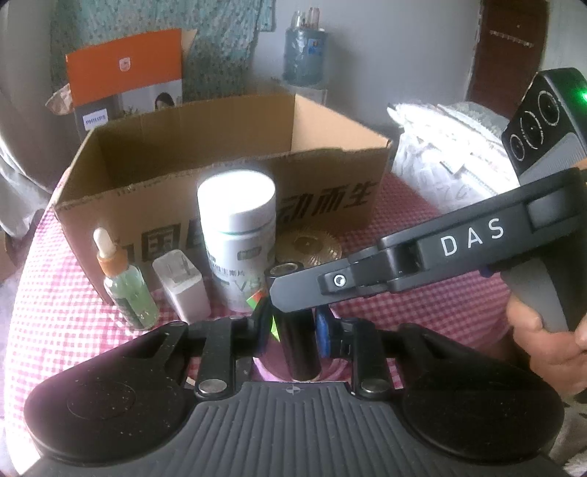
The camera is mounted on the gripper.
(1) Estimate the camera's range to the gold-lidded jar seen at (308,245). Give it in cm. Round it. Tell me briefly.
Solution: Roughly 22 cm.
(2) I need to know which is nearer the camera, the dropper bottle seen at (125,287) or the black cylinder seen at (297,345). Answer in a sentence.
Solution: It's the black cylinder.
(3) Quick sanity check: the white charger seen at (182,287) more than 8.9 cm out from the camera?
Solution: Yep
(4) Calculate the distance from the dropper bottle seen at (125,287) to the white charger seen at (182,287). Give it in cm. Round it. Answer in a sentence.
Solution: The distance is about 4 cm.
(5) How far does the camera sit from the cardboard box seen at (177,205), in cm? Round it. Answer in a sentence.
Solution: The depth is 18 cm.
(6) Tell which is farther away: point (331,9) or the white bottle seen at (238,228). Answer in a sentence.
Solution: I think point (331,9).
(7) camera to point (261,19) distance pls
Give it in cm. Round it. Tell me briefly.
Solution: Approximately 117 cm.
